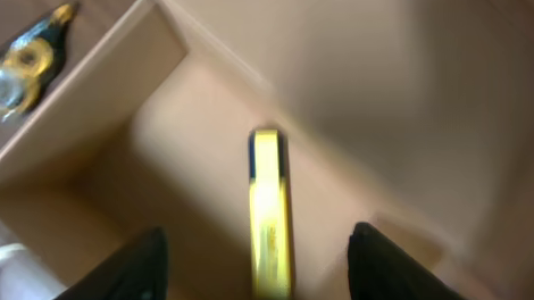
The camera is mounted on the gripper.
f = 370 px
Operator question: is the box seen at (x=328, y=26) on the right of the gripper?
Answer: yes
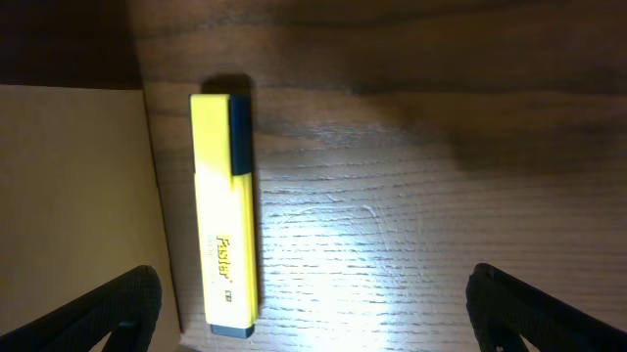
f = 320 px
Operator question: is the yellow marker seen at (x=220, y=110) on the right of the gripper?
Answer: no
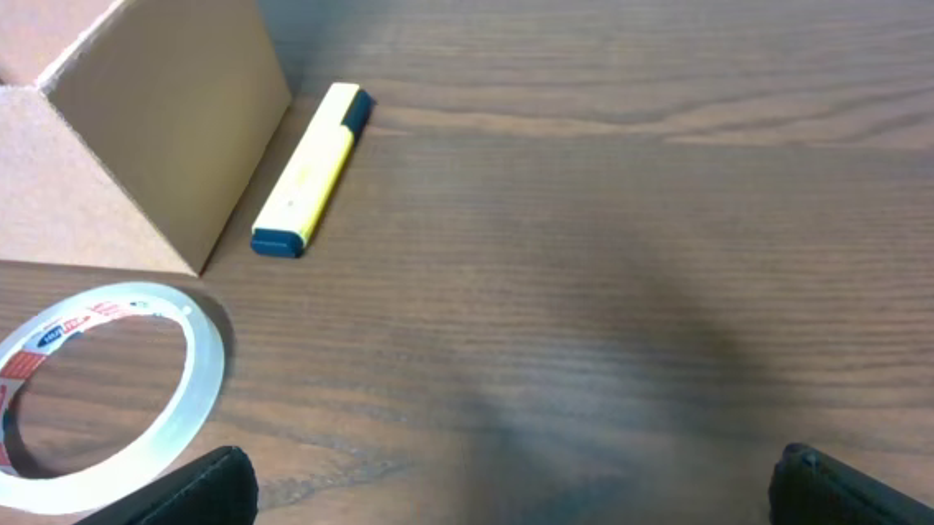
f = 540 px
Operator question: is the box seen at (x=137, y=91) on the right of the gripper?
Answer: no
